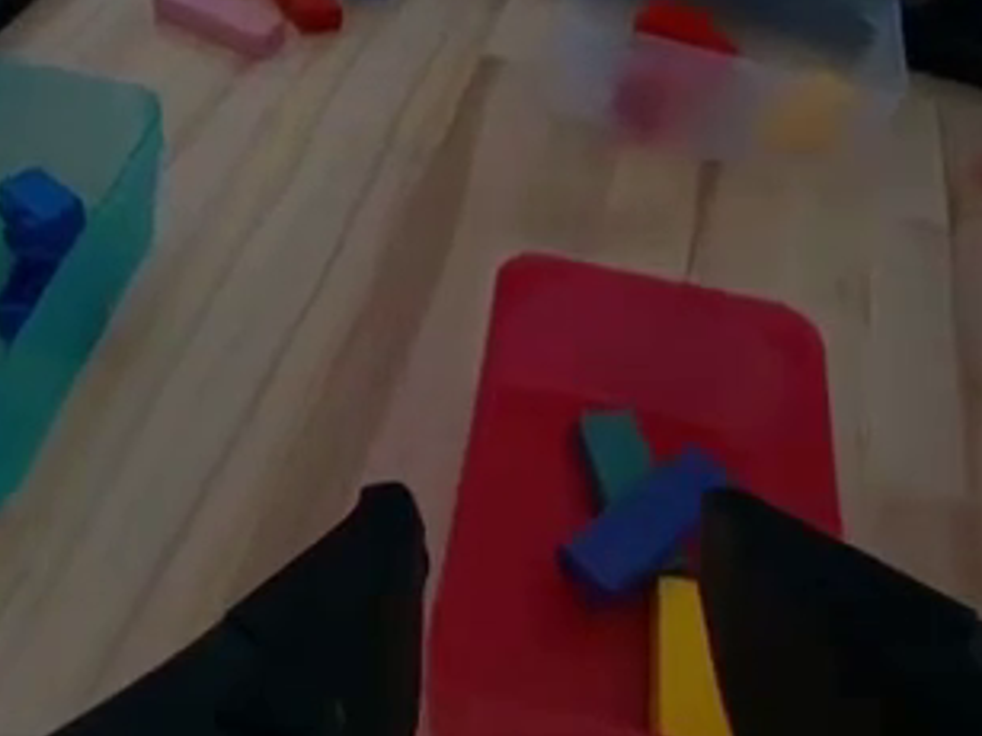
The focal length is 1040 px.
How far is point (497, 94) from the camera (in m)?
0.58
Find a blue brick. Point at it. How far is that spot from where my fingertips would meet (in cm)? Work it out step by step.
Where the fingertips would meet: at (573, 542), depth ≈ 11.0 cm
Blue brick: at (622, 548), depth ≈ 36.7 cm
Forward = object depth − fingertip depth = 36.7 − 11.0 = 25.7 cm
Right of the fingertips ≈ 4.1 cm
Down from the fingertips ≈ 4.7 cm
Total distance = √(forward² + right² + down²) = √(25.7² + 4.1² + 4.7²) = 26.4 cm
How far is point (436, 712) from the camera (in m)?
0.33
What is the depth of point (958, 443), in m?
0.46
